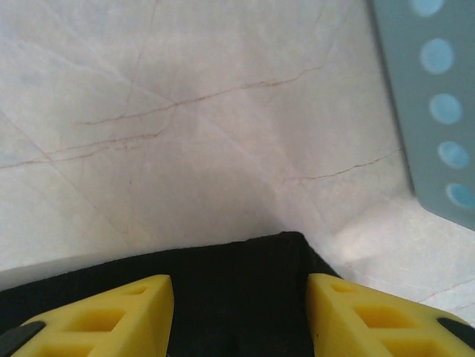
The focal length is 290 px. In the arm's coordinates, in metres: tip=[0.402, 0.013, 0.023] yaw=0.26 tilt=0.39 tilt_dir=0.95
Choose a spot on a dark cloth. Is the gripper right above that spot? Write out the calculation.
Dark cloth: pixel (240, 291)
Spot straight below the gripper: (234, 282)
Offset right in the picture ~ 0.001 m
Offset up in the picture ~ -0.004 m
Picture right, in the arm's axes = (cos(yaw), sin(yaw)) = (cos(0.26), sin(0.26)) = (0.966, 0.257)
Picture up, in the arm's axes = (-sin(yaw), cos(yaw)) = (-0.257, 0.966)
Move = offset right * picture right + offset up * picture up = 0.001 * (0.966, 0.257) + (-0.004) * (-0.257, 0.966) = (0.002, -0.004) m
Target = tip + move = (0.402, 0.013) + (0.002, -0.004) = (0.404, 0.009) m
Distance to move = sqrt(0.002**2 + (-0.004)**2) = 0.004 m
Lined up (within 0.02 m)? 0.004 < 0.02, so yes
